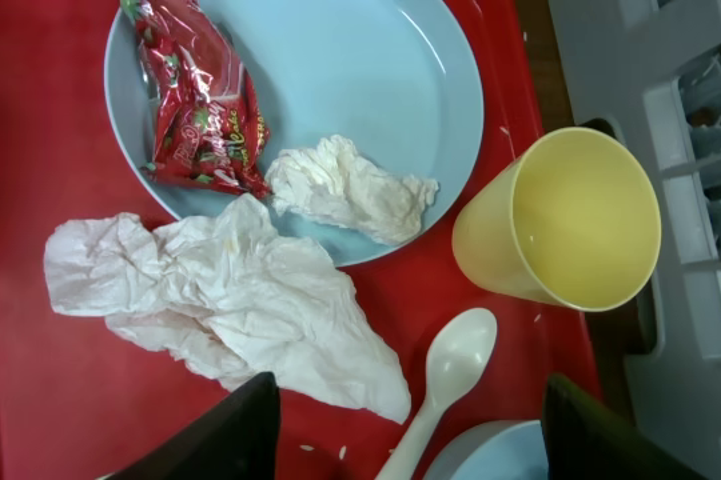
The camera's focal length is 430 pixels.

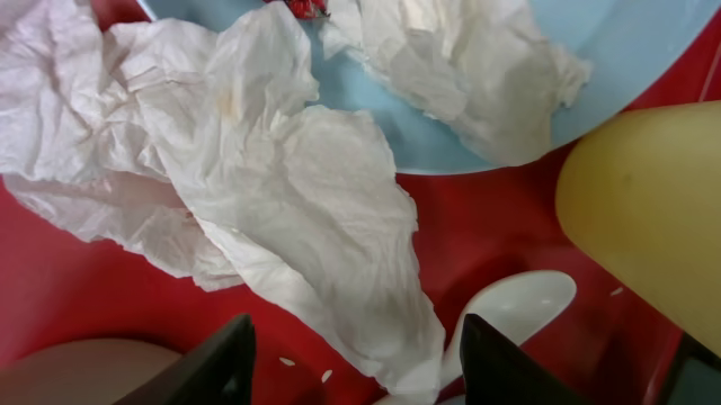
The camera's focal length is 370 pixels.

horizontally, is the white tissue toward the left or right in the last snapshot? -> left
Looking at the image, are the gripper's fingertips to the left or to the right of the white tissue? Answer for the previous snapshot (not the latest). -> right
